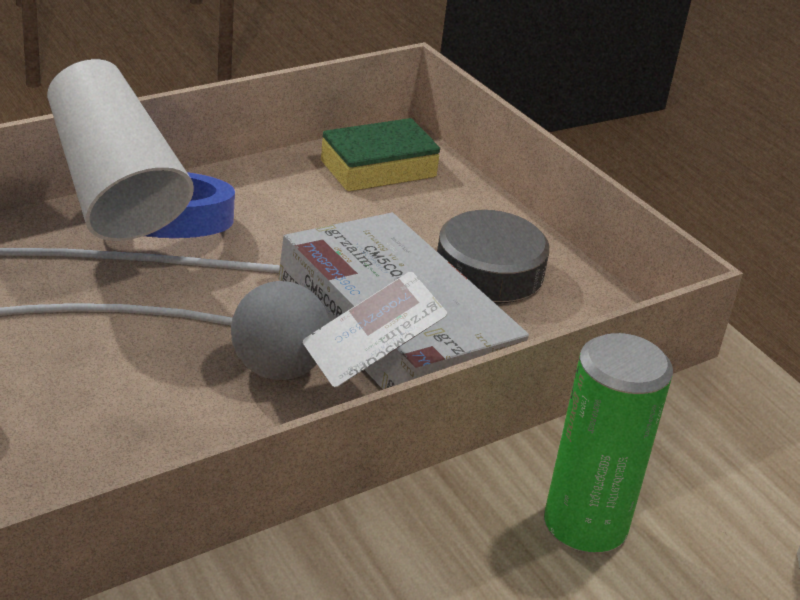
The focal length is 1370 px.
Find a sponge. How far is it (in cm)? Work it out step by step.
Pixel: (379, 154)
Edges: (324, 162), (437, 145)
Size in pixels = sqrt((437 - 324)^2 + (162 - 145)^2) = 114 px
True size: about 9.7 cm
Distance = focal length * true size / size in pixels = 1370 * 9.7 / 114 = 116.6 cm
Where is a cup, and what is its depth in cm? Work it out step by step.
Pixel: (115, 153)
Edges: (57, 76), (156, 230)
Size in pixels = sqrt((156 - 57)^2 + (230 - 76)^2) = 183 px
True size: about 12.9 cm
Distance = focal length * true size / size in pixels = 1370 * 12.9 / 183 = 96.6 cm
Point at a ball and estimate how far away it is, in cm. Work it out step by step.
Pixel: (277, 329)
Edges: (263, 376), (292, 282)
Size in pixels = sqrt((292 - 263)^2 + (376 - 282)^2) = 98 px
True size: about 6.5 cm
Distance = focal length * true size / size in pixels = 1370 * 6.5 / 98 = 90.9 cm
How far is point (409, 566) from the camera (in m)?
0.811
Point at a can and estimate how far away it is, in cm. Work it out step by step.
Pixel: (606, 441)
Edges: (583, 551), (633, 335)
Size in pixels = sqrt((633 - 583)^2 + (551 - 335)^2) = 222 px
True size: about 13.8 cm
Distance = focal length * true size / size in pixels = 1370 * 13.8 / 222 = 85.2 cm
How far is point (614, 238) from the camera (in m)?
1.069
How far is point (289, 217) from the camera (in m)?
1.103
